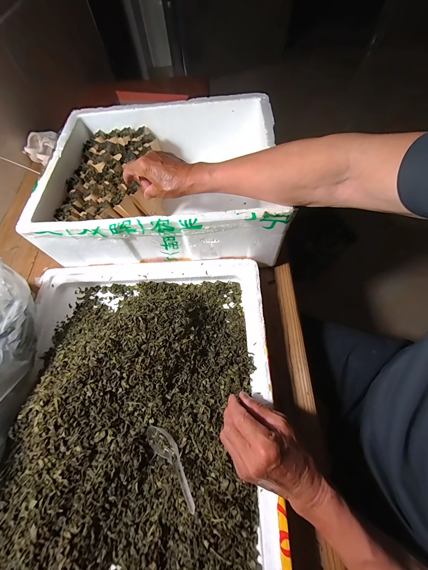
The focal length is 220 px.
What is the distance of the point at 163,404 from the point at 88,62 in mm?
1895

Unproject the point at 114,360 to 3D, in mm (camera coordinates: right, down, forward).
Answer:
(-154, 117, 343)

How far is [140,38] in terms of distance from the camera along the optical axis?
1.581 m

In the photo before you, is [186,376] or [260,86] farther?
[260,86]

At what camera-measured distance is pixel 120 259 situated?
1.457 feet

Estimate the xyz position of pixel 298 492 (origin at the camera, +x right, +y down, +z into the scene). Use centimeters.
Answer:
(9.8, 24.0, 25.5)

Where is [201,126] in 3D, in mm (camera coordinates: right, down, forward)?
(-31, -387, 538)

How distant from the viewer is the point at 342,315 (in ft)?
3.356

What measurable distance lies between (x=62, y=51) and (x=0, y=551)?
2.014 m

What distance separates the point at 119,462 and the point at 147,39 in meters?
2.460

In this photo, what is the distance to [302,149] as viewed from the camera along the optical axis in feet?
0.920

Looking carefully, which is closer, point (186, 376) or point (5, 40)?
point (186, 376)

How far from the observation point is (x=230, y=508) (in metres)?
0.286

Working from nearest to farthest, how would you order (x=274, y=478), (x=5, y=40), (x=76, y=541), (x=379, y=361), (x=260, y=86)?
1. (x=274, y=478)
2. (x=76, y=541)
3. (x=379, y=361)
4. (x=5, y=40)
5. (x=260, y=86)

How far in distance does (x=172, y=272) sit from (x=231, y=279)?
12.0cm

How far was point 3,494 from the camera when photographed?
31.7cm

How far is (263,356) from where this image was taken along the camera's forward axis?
36.3 centimetres

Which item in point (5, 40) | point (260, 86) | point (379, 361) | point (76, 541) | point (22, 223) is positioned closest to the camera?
point (76, 541)

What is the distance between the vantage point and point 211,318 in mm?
411

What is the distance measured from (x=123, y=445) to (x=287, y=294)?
382 mm

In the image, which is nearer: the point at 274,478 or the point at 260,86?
the point at 274,478

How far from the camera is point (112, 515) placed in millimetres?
297

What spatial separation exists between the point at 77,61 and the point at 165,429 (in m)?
1.943
